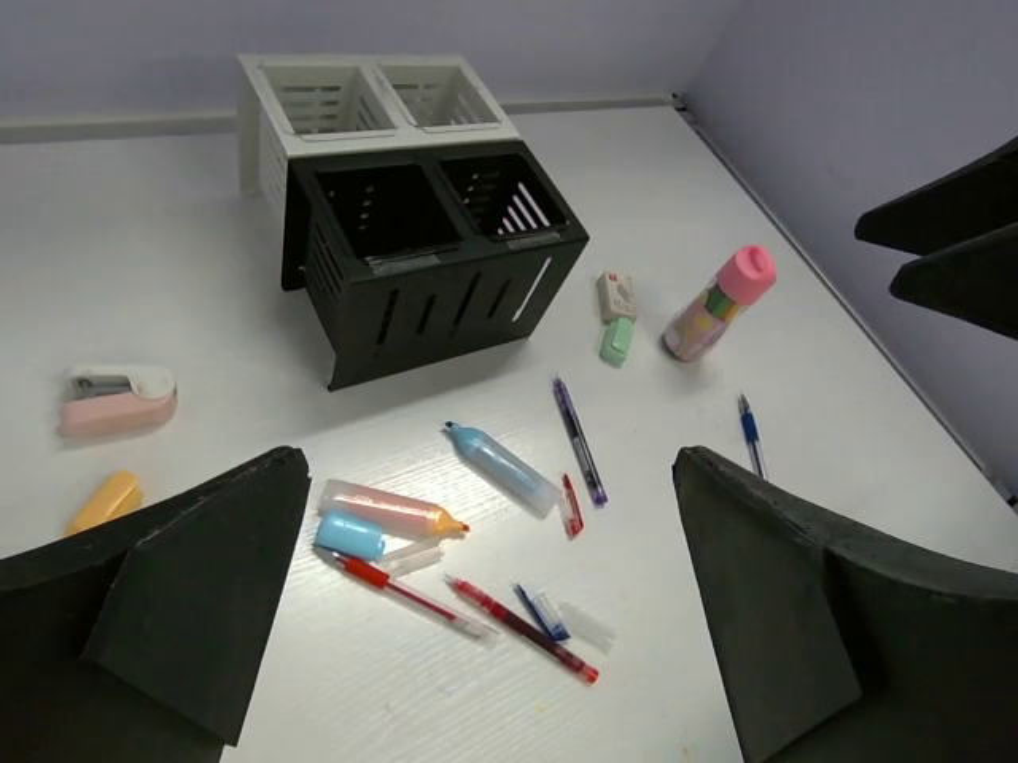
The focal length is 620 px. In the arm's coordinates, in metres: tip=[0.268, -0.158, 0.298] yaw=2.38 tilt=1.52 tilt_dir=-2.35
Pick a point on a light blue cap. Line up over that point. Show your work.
Light blue cap: pixel (344, 533)
Where the gripper would land: (351, 682)
Gap right in the picture ≈ -0.019 m
Gap up in the picture ≈ 0.085 m
Picture right, in the arm's axes = (cos(yaw), sin(yaw)) = (cos(2.38), sin(2.38)) = (-0.724, 0.690)
Picture up, in the arm's axes = (-sin(yaw), cos(yaw)) = (-0.690, -0.724)
Move = gap right * picture right + gap up * picture up = -0.019 * (-0.724, 0.690) + 0.085 * (-0.690, -0.724) = (-0.045, -0.075) m
Target = tip + move = (0.268, -0.158) + (-0.045, -0.075) = (0.223, -0.233) m
Distance to move = sqrt((-0.045)^2 + (-0.075)^2) = 0.087 m
Lined up to begin with (within 0.02 m)? 0.087 >= 0.02, so no
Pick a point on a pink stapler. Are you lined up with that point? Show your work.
Pink stapler: pixel (118, 398)
Where the gripper would land: (351, 682)
Gap right in the picture ≈ -0.171 m
Gap up in the picture ≈ 0.150 m
Picture right, in the arm's axes = (cos(yaw), sin(yaw)) = (cos(2.38), sin(2.38)) = (-0.724, 0.690)
Picture up, in the arm's axes = (-sin(yaw), cos(yaw)) = (-0.690, -0.724)
Move = gap right * picture right + gap up * picture up = -0.171 * (-0.724, 0.690) + 0.150 * (-0.690, -0.724) = (0.020, -0.227) m
Target = tip + move = (0.268, -0.158) + (0.020, -0.227) = (0.288, -0.385) m
Distance to move = sqrt(0.020^2 + (-0.227)^2) = 0.228 m
Lined up (within 0.02 m)? 0.228 >= 0.02, so no
